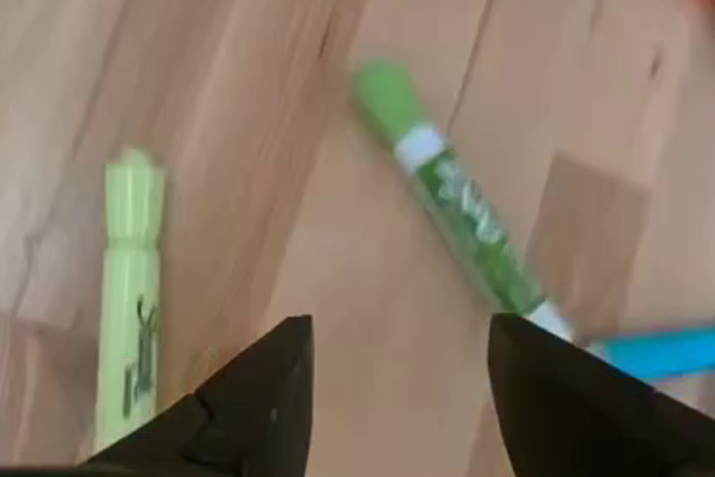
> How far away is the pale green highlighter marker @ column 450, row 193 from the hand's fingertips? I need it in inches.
about 4.3 in
